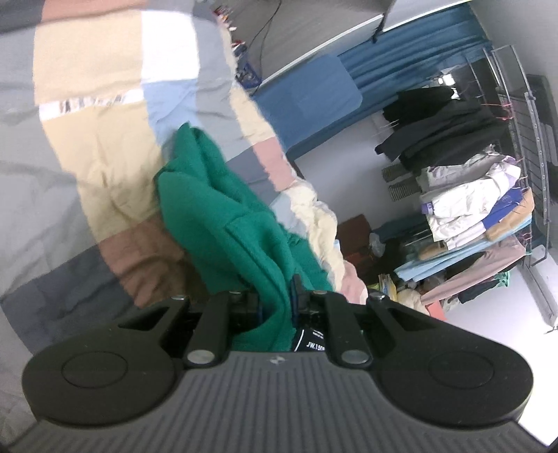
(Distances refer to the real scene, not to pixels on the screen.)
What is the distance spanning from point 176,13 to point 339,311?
2.274 ft

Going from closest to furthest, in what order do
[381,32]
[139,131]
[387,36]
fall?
[139,131]
[381,32]
[387,36]

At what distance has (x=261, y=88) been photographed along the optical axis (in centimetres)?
140.5

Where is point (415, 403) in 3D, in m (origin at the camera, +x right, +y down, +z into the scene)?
(0.029, 0.039, 0.040)

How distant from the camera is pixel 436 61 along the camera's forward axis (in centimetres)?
164.2

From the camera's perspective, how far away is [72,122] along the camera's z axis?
0.29 meters

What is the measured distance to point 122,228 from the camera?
342mm

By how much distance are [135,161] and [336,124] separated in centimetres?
207.3

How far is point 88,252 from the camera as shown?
0.908 ft

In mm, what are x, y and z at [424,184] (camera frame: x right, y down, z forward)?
(1063, -265, 1688)

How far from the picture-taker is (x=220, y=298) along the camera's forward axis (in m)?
0.09

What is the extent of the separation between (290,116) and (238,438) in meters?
1.54

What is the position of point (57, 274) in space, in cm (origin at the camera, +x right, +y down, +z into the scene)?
(-26.8, 6.5, 22.5)

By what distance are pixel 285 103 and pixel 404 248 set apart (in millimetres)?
1501

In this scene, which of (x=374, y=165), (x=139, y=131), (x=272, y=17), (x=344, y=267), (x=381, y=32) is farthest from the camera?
(x=374, y=165)

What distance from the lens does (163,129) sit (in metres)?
0.49

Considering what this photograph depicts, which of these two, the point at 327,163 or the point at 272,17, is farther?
the point at 327,163

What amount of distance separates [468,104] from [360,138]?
124.2 centimetres

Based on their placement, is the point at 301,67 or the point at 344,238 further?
the point at 344,238

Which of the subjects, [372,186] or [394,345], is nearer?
[394,345]

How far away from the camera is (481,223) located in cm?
128.3

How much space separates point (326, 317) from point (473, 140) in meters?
1.52

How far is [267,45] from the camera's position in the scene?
4.083 feet
